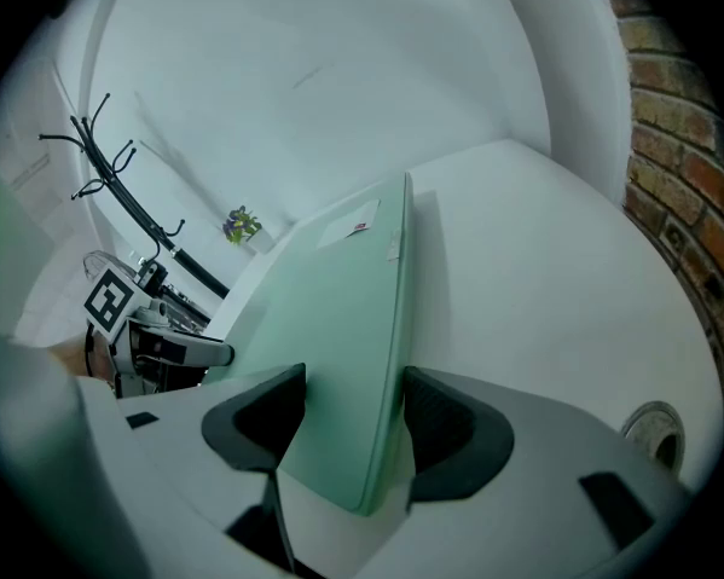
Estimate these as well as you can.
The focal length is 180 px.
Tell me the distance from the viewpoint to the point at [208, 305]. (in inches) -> ~35.2 inches
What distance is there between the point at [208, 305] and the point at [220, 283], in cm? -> ~48.3 centimeters
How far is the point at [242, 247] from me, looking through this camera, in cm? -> ~69.8 centimeters
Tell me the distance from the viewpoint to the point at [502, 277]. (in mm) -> ~130 millimeters
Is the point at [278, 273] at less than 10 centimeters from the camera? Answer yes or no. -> No
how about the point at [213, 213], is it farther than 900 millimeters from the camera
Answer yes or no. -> No
